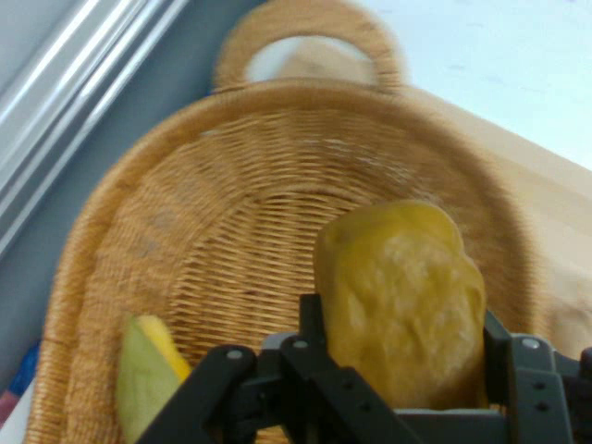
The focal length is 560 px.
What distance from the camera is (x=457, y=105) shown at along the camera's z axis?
383 millimetres

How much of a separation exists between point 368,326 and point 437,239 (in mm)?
32

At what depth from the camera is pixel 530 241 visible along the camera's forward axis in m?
0.29

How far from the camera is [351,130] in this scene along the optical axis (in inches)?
12.88

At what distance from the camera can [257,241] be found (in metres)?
0.35

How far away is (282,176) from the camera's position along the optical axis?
1.137 feet

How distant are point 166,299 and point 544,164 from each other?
0.848 feet

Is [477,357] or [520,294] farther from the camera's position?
[520,294]

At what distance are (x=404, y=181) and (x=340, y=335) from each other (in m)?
0.21

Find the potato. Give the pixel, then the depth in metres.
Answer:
(402, 300), 0.145 metres

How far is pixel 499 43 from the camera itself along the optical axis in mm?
393

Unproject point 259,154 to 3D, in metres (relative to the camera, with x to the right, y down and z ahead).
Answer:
(-0.023, -0.041, 0.342)

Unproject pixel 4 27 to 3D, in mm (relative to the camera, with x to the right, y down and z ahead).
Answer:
(-180, -120, 348)

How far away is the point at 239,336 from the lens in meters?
0.34

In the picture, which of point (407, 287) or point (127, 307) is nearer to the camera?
point (407, 287)

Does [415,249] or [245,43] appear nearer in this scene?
[415,249]

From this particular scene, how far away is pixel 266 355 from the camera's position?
0.455 feet
